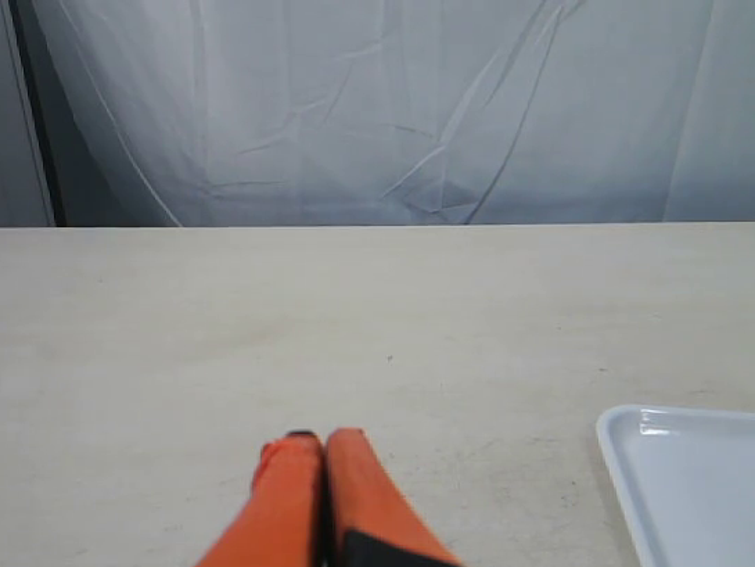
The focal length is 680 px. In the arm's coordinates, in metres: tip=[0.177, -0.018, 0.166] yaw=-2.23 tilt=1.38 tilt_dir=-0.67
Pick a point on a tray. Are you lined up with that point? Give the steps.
Tray: pixel (690, 527)
Spot straight below the gripper: below the image
Gap right in the image ≈ 0.208 m
Gap up in the image ≈ 0.166 m
Image right, in the arm's axes = (cos(yaw), sin(yaw)) = (cos(-2.23), sin(-2.23)) = (-0.612, -0.790)
Image up, in the arm's axes = (-sin(yaw), cos(yaw)) = (0.790, -0.612)
Move = gap right × image right + gap up × image up = 0.208 × (-0.612, -0.790) + 0.166 × (0.790, -0.612) = (0.004, -0.266) m
New position = tip + move = (0.177, -0.018) + (0.004, -0.266) = (0.181, -0.284) m
Distance to move = √(0.004² + (-0.266)²) = 0.266 m
Lined up (within 0.02 m)? 0.266 ≥ 0.02, so no
